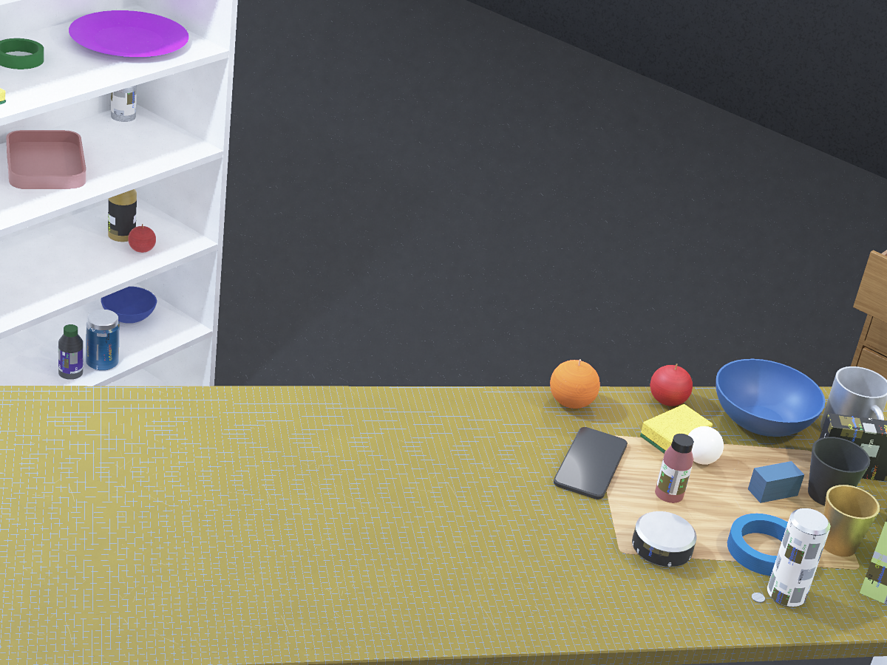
[INFO] estimated depth of the point at (359, 80) (metres): 5.47
[INFO] camera-to-cup at (848, 518) distance (metres): 2.15
[INFO] the bottle at (675, 469) depth from viewpoint (metres): 2.22
[INFO] distance camera to the point at (524, 470) (metres): 2.27
[INFO] the cup at (848, 518) → the can at (798, 557) length (metres): 0.15
[INFO] the can at (798, 557) depth estimate (metres): 2.04
[INFO] the sponge at (670, 425) distance from viewpoint (metres): 2.37
[INFO] 3D distance between the point at (800, 394) and the sponge at (670, 425) (metres): 0.25
